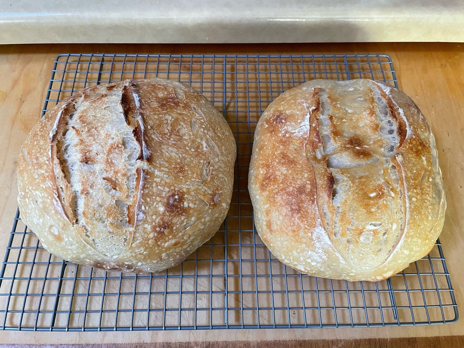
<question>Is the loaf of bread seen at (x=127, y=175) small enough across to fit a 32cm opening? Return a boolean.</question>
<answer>True</answer>
